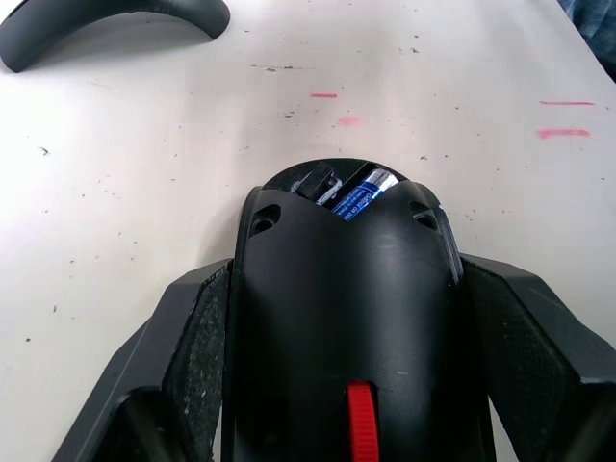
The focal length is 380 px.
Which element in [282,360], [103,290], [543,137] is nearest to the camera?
[282,360]

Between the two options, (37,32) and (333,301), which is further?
(37,32)

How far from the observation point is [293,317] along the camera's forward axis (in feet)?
0.266

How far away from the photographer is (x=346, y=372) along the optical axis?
75 millimetres

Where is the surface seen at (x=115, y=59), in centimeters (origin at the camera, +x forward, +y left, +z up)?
(18.4, 9.4, 8.4)

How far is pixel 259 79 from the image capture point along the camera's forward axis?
17.3cm

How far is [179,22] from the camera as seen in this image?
8.07 inches

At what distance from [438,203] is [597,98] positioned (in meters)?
0.124

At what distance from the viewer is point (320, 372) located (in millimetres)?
75

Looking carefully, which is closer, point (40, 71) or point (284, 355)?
point (284, 355)

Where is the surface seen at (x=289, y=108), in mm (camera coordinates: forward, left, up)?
(160, 8, 52)

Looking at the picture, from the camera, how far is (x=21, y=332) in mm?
104

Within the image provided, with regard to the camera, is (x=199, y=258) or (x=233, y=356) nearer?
(x=233, y=356)

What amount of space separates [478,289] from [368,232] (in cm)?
2.8

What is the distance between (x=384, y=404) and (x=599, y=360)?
36mm

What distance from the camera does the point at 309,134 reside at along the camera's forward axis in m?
0.150

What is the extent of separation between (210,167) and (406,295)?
0.087 meters

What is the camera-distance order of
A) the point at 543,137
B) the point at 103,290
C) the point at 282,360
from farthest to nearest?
the point at 543,137, the point at 103,290, the point at 282,360

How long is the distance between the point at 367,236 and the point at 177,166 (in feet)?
0.270

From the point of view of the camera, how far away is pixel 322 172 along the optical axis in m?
0.111

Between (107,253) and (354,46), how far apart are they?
0.493 feet

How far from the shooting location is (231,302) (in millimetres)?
87

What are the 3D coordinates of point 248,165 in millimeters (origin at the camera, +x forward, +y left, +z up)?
(139, 22, 24)
